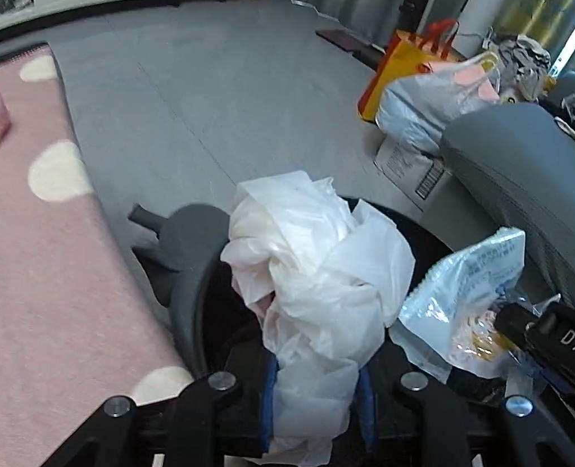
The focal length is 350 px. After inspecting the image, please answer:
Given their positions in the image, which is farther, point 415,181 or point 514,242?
point 415,181

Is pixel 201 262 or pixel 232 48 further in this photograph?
pixel 232 48

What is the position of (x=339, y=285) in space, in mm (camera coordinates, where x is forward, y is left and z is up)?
(90, -14, -14)

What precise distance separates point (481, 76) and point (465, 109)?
0.147 meters

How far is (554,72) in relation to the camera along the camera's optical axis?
1.113 m

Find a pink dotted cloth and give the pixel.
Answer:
[4,229]

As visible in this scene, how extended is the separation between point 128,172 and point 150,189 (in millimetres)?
87

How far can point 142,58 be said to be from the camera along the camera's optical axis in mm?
1147

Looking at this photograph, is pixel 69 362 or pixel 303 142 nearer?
pixel 69 362

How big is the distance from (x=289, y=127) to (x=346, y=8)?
1510 mm

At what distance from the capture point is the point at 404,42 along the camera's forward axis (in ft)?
3.187

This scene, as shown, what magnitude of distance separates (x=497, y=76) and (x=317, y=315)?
45.04 inches

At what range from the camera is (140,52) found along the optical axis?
1.179 metres

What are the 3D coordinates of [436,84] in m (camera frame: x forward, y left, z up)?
(0.762, -0.372, 0.381)

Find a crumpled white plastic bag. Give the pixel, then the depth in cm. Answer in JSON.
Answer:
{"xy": [325, 263], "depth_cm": 9.1}

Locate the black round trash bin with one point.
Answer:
[212,313]

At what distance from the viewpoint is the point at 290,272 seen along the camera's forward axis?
90 mm

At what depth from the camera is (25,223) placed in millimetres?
189

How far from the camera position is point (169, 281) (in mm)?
392

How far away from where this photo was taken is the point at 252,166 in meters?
0.902
